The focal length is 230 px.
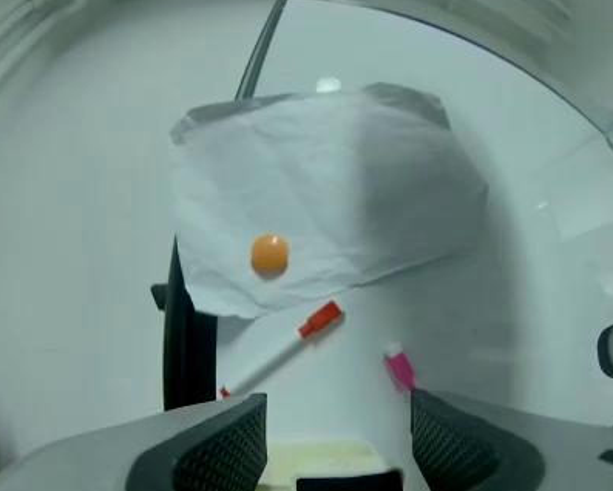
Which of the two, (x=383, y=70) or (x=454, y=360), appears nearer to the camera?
(x=454, y=360)

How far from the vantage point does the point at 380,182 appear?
8.35 inches

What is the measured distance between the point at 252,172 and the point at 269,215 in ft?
0.151

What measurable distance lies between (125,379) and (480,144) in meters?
0.467

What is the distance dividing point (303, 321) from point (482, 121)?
372 mm

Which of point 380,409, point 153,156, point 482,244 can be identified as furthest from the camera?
point 153,156

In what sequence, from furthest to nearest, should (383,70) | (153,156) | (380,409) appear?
(383,70) → (153,156) → (380,409)

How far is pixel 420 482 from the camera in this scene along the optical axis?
0.407 ft

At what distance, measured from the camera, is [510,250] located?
0.199 meters

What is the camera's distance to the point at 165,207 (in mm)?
202

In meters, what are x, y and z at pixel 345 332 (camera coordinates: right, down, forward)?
(0.030, 0.068, 0.171)

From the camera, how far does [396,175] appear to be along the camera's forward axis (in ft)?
0.705

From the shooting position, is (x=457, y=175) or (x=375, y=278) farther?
(x=457, y=175)

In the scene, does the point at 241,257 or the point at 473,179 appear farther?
the point at 473,179

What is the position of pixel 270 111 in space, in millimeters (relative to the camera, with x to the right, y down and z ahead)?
(-38, -138, 229)

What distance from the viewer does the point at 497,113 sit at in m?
0.291

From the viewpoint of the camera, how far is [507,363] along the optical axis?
15.7cm

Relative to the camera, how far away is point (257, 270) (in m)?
0.182

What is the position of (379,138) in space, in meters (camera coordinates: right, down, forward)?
(0.072, -0.113, 0.227)

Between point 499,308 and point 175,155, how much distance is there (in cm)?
34.6

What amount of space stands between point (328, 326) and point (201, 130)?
218 mm

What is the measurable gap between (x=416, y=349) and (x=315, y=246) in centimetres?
12.2

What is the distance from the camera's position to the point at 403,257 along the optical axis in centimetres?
19.0
